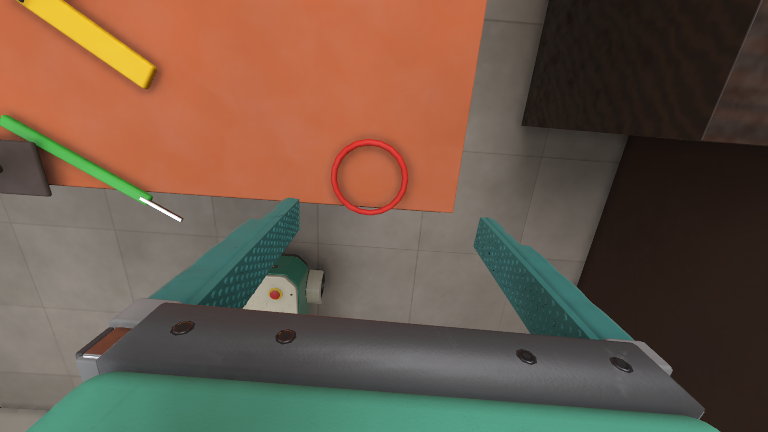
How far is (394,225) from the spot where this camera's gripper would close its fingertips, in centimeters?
90.9

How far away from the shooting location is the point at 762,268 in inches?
24.76

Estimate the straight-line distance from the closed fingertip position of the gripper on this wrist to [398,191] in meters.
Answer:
0.126

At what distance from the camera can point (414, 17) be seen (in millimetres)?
272

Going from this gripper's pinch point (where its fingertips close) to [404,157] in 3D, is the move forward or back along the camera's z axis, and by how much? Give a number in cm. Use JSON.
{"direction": "forward", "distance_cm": 10.8}

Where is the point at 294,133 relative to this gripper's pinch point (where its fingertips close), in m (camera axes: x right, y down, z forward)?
(-0.100, -0.094, 0.100)

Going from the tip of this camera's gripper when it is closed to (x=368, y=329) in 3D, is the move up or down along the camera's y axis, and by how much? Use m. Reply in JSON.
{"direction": "down", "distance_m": 0.024}

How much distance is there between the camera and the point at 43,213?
1.108 metres

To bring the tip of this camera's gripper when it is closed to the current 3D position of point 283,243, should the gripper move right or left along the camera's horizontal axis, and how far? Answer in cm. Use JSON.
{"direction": "left", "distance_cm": 6.4}

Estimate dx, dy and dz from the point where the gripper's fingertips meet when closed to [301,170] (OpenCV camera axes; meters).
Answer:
(-0.096, -0.056, 0.113)

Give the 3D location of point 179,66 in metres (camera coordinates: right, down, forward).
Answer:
(-0.205, -0.150, 0.287)

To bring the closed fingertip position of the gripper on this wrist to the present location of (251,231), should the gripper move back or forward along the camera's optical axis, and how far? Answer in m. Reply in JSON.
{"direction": "back", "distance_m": 0.066}

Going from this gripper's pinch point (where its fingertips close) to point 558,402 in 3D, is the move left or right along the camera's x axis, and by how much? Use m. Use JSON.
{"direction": "right", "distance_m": 0.033}

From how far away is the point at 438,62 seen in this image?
284 mm

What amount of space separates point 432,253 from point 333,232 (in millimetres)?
404

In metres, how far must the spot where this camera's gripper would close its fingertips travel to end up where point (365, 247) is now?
0.951

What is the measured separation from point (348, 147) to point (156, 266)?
1287 millimetres

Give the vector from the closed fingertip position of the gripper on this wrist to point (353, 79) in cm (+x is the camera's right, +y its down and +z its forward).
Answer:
(-3.4, -14.3, 8.2)

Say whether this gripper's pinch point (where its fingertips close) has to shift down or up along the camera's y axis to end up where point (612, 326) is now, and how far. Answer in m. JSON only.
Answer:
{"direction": "down", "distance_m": 0.034}

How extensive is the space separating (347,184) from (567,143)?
99.2 centimetres
